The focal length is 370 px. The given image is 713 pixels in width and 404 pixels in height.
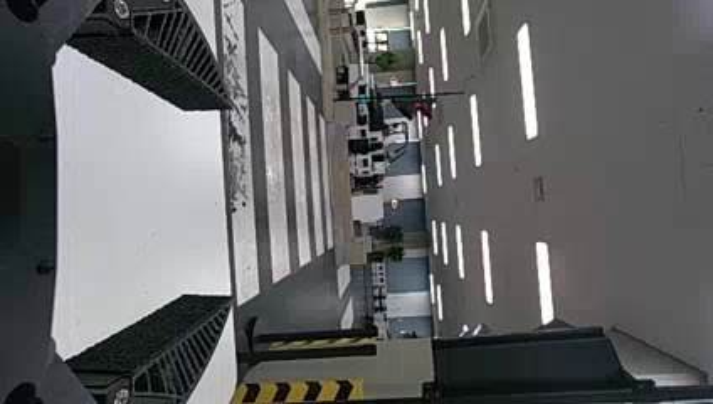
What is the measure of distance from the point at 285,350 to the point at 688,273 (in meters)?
2.38

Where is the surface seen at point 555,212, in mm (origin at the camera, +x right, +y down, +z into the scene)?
(1938, 126, 3642)

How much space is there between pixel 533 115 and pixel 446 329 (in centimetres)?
704.1

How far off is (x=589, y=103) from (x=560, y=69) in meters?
0.59

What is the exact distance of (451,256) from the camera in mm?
9024

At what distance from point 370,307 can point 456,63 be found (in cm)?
717.5

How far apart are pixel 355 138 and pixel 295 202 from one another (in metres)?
5.45

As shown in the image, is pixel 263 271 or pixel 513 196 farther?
pixel 513 196

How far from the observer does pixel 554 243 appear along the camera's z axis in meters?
3.71

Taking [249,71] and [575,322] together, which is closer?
[249,71]

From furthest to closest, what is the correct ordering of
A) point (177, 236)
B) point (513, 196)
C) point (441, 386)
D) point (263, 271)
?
point (513, 196), point (263, 271), point (441, 386), point (177, 236)

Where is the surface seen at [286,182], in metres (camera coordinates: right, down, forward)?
(-0.768, -0.181, 3.719)

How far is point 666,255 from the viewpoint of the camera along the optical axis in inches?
87.01

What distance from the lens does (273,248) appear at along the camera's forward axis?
317.0 cm

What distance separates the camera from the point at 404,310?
1081.0 centimetres

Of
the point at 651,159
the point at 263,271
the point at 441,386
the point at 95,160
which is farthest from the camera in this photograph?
the point at 263,271

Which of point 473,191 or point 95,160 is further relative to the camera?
point 473,191

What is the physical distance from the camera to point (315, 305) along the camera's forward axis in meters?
4.62

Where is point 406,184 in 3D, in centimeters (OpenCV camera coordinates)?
(127.4, -46.8, 1065.1)

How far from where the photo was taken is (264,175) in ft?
10.17

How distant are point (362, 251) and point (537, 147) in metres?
3.77

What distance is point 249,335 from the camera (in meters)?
2.52

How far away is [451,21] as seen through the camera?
7526 millimetres
